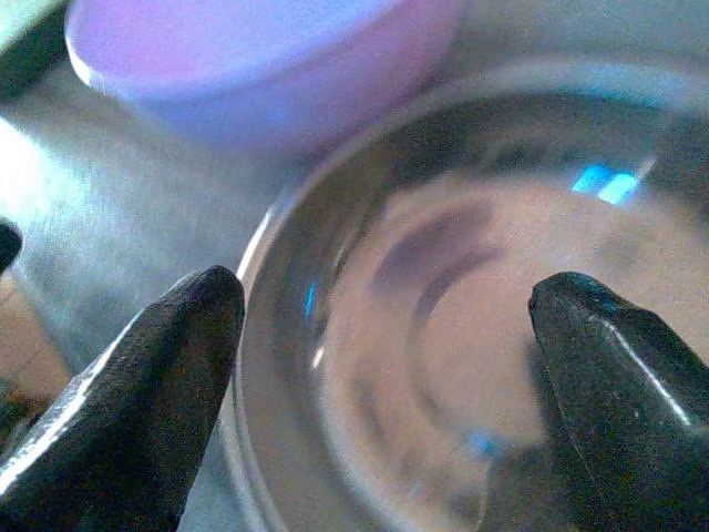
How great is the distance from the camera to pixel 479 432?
10.7cm

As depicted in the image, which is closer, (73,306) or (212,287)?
(212,287)

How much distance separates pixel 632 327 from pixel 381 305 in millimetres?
73

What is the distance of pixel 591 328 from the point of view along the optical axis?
0.073 m

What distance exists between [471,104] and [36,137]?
267 mm

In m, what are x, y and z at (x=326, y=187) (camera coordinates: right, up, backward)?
(-0.008, 0.021, -0.131)

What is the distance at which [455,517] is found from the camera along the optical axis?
10.0 cm

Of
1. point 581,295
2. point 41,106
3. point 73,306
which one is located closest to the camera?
point 581,295

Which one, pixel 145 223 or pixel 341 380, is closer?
pixel 341 380

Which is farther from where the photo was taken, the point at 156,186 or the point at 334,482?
the point at 156,186

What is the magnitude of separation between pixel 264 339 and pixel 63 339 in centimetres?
10.1

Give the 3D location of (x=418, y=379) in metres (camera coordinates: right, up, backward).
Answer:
(0.017, -0.032, -0.118)

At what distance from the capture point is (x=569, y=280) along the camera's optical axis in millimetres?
90

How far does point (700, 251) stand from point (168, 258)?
0.567 ft

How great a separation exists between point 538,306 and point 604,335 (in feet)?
0.102

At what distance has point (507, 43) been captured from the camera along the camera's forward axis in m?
0.168

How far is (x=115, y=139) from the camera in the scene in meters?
0.238

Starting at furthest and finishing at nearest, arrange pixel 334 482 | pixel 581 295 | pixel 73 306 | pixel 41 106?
pixel 41 106
pixel 73 306
pixel 334 482
pixel 581 295

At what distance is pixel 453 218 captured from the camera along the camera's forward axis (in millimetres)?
134

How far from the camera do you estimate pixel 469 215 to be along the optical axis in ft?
0.436

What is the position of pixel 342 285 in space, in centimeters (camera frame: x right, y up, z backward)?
(-0.3, -0.8, -13.6)

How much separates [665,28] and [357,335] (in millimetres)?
142

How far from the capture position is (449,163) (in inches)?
5.24
